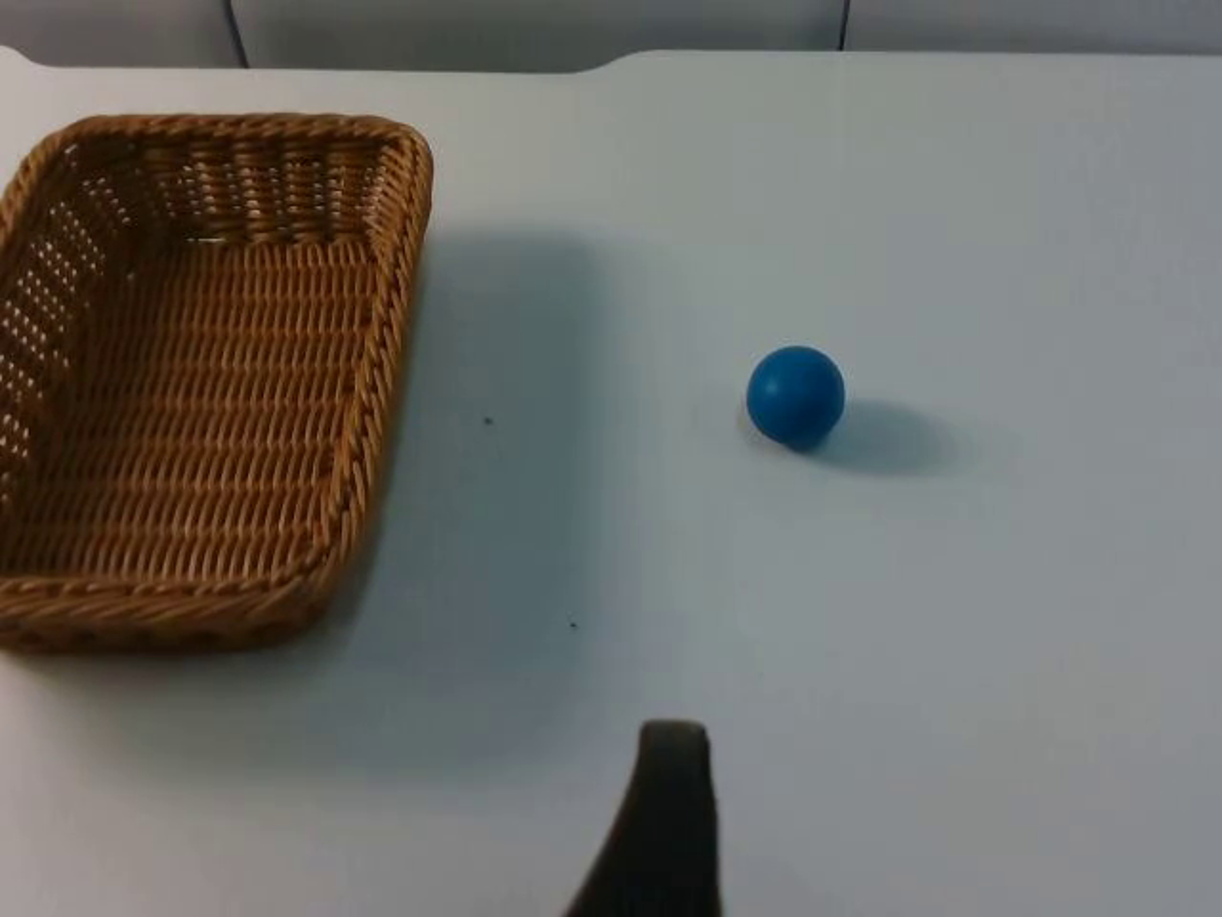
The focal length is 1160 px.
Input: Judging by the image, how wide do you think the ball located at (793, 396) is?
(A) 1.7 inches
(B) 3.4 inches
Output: (A)
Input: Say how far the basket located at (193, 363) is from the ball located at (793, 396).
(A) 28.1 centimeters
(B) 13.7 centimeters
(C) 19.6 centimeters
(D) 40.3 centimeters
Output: (A)
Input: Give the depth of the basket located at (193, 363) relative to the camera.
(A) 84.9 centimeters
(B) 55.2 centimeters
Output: (B)
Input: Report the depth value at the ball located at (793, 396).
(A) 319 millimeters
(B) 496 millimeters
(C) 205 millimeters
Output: (B)
